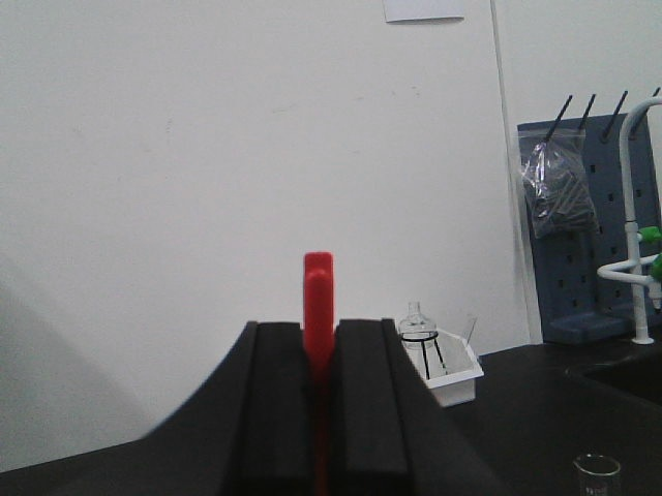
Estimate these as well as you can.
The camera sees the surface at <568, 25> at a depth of 130 cm.
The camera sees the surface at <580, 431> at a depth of 83 cm.
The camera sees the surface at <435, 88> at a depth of 120 cm.
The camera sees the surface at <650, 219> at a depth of 136 cm.
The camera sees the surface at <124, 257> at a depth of 101 cm.
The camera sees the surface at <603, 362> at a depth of 111 cm.
